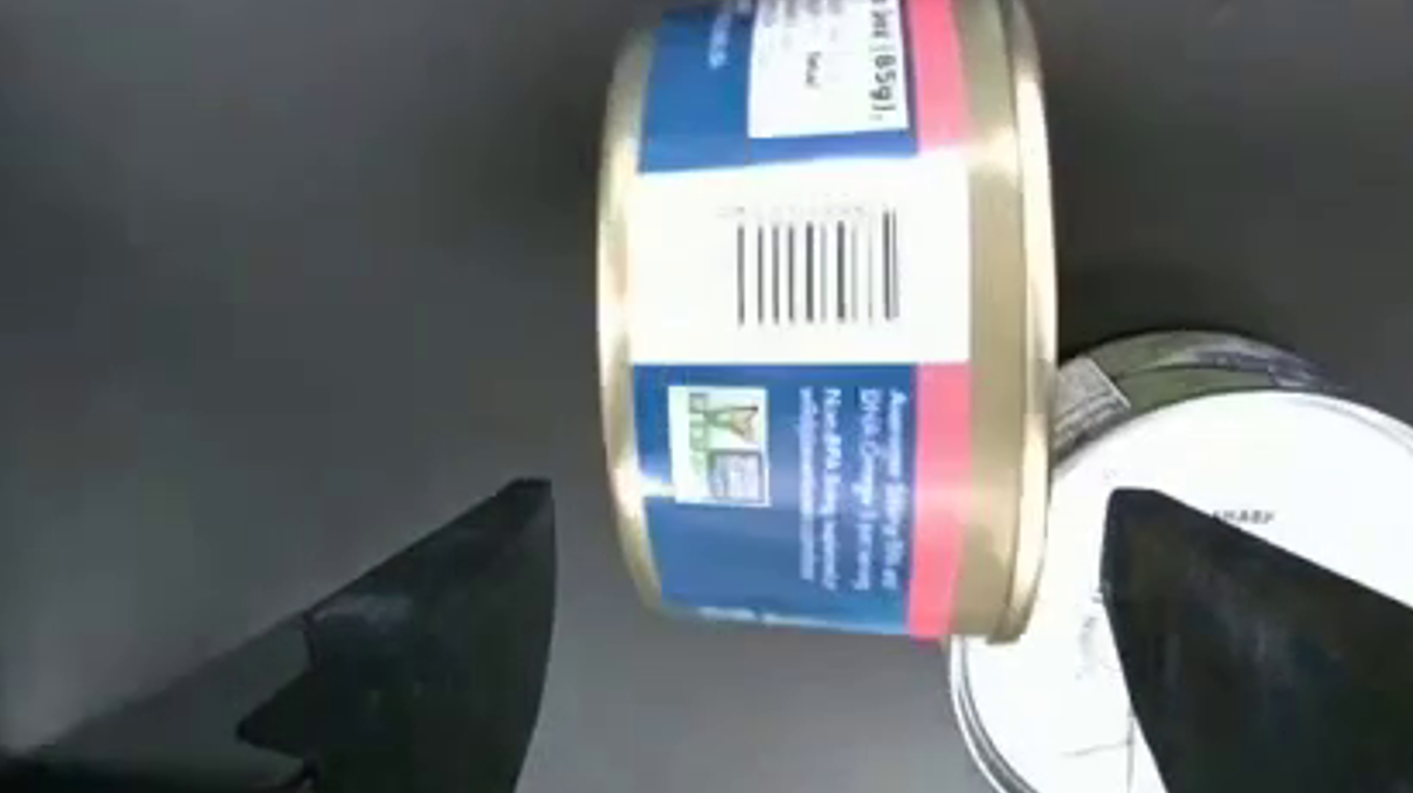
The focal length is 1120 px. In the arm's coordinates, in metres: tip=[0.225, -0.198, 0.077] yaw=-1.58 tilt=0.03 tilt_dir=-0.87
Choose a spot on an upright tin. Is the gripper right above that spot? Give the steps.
Upright tin: pixel (1345, 525)
Where the gripper would land: (800, 512)
Gap right in the image ≈ 0.088 m
Gap up in the image ≈ -0.030 m
Image right, in the arm's axes = (cos(yaw), sin(yaw)) = (cos(-1.58), sin(-1.58)) = (-0.009, -1.000)
Image up, in the arm's axes = (-sin(yaw), cos(yaw)) = (1.000, -0.009)
Move = gap right × image right + gap up × image up = 0.088 × (-0.009, -1.000) + (-0.030) × (1.000, -0.009) = (-0.031, -0.088) m
Goal = tip + move = (0.225, -0.198) + (-0.031, -0.088) = (0.194, -0.286) m
Distance to move = √((-0.031)² + (-0.088)²) = 0.093 m
Lined up (within 0.02 m)? 0.093 ≥ 0.02, so no
